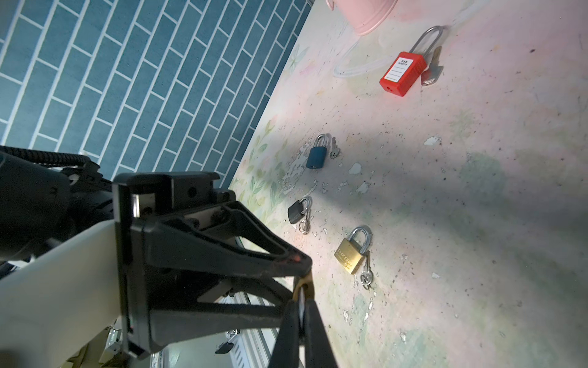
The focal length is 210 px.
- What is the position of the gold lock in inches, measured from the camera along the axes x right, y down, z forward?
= 2.5, 2.8, 10.2
